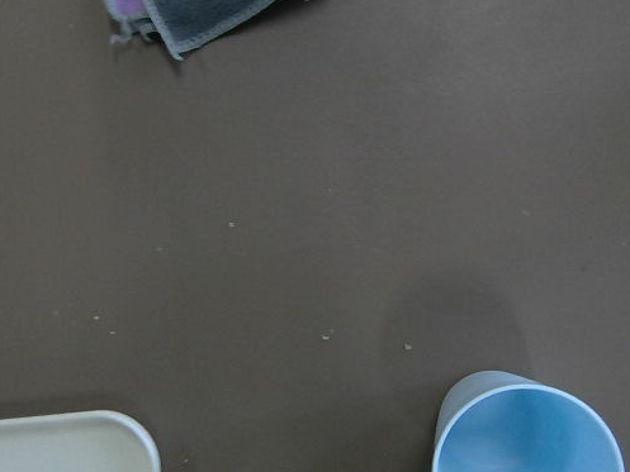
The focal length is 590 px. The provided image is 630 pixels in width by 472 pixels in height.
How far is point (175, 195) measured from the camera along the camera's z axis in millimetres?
344

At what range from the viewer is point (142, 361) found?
342 mm

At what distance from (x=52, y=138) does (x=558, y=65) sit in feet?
0.965

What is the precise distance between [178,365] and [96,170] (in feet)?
0.408

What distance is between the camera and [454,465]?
31.1 cm

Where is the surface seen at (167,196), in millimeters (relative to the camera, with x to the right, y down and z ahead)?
(-85, -23, 344)

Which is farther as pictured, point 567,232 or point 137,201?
point 137,201

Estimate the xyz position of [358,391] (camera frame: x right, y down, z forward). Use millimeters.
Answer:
(24, 87, 326)

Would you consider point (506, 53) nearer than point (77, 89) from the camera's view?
Yes

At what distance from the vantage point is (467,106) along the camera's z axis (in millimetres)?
325

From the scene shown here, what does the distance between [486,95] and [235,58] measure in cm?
14.5

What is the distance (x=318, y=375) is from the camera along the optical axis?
1.081ft

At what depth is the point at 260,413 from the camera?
33.2 centimetres

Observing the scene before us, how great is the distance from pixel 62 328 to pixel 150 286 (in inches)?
2.30

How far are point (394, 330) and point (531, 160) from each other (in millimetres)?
121

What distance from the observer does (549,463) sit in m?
0.292

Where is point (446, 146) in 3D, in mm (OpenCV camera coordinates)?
(74, -50, 326)

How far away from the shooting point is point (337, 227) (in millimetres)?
332

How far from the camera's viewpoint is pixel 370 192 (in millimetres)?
330

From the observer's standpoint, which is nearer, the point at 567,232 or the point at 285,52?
the point at 567,232

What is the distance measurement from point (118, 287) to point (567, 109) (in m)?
0.273
